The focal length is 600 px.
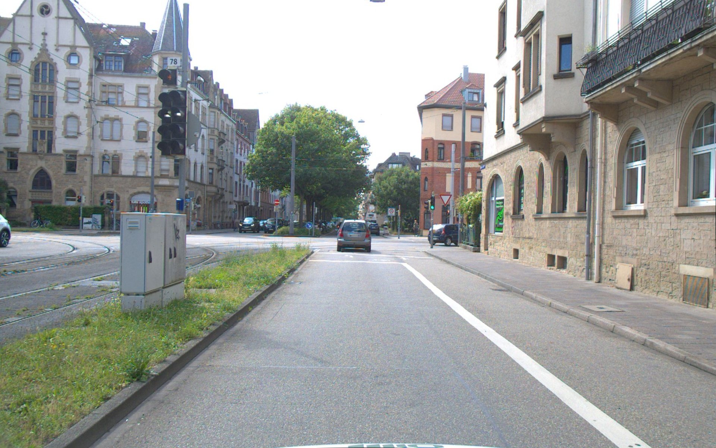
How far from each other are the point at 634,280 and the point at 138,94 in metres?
60.4

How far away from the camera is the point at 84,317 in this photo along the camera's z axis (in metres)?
8.28

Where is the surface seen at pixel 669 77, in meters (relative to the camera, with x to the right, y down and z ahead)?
(6.41, -2.85, 12.63)

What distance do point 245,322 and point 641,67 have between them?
9374 millimetres

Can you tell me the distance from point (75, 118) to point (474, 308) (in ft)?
203

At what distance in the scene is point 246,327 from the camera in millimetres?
8806

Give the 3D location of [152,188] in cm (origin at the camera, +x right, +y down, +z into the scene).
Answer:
(-2044, -292, 5819)

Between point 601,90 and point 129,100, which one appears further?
point 129,100

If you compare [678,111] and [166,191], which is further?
[166,191]

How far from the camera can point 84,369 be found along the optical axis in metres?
5.57

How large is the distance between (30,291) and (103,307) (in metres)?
3.61

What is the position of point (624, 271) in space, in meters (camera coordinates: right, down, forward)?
(6.36, 1.18, 14.72)

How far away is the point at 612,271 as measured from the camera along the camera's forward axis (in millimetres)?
15515

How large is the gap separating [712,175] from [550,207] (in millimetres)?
8824

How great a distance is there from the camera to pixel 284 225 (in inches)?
2709

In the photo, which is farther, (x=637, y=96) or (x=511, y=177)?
(x=511, y=177)

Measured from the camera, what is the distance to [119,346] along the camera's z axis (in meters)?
6.39

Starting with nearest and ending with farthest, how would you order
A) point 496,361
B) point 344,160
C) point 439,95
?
point 496,361 → point 439,95 → point 344,160

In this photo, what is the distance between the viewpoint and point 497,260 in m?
25.0

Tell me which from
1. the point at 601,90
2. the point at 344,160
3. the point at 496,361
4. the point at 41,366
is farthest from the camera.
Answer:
the point at 344,160

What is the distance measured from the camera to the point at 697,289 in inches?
462

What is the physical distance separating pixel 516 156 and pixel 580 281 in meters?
9.71

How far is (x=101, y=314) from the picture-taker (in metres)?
7.96
